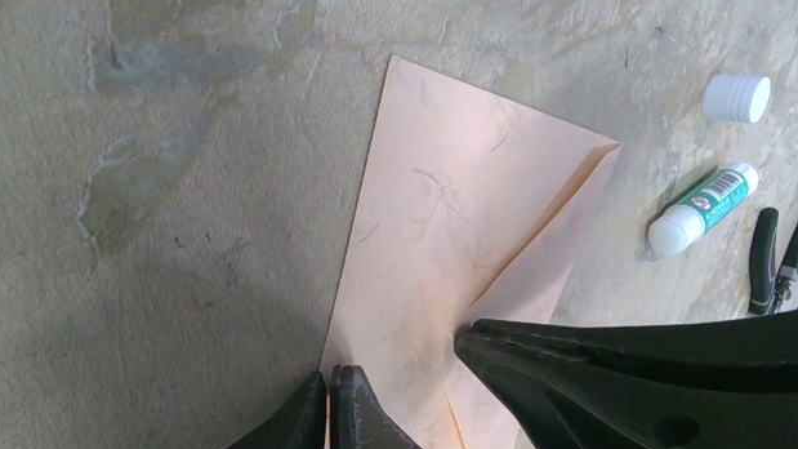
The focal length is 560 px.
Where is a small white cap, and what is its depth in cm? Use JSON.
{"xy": [736, 94], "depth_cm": 24.1}
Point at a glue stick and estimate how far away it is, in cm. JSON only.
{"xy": [695, 213], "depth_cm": 24.9}
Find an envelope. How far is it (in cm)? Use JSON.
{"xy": [486, 174], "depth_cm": 16.8}
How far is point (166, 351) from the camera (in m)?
0.119
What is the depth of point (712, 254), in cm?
33.0
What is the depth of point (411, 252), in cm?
15.7
